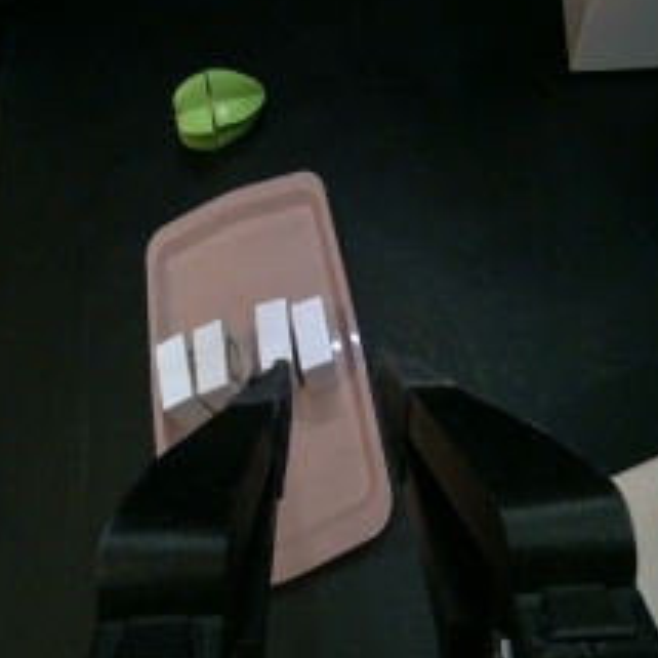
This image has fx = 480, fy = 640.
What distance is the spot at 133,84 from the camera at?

approximately 43 centimeters

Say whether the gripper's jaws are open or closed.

Open

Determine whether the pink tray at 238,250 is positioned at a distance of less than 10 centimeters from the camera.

no

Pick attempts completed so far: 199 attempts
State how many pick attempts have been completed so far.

199 attempts

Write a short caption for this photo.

A black gripper reaches over a tray holding small white blocks on a dark surface.

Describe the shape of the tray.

It is a long rectangle with rounded corners and a raised rim.

